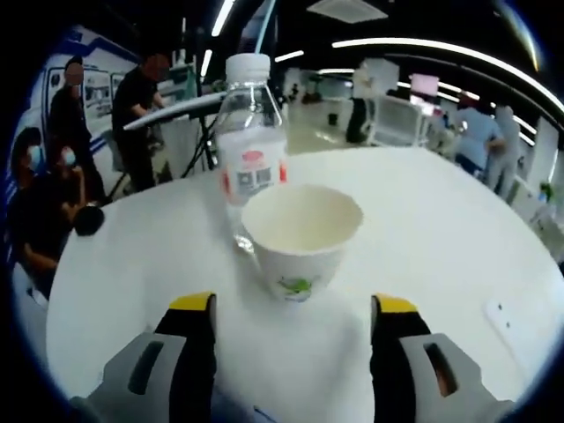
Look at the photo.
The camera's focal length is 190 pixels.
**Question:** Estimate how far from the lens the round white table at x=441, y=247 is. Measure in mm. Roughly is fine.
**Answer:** 192 mm.

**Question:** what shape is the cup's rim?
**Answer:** The rim is round.

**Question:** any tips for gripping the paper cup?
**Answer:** Squeeze gently, it can crush easily.

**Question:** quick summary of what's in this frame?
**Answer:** A gripper faces a paper cup and a clear plastic bottle on a white table, with several people around a brightly lit indoor space.

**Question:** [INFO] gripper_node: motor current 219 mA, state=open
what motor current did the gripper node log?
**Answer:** It logged a motor current of 219 mA.

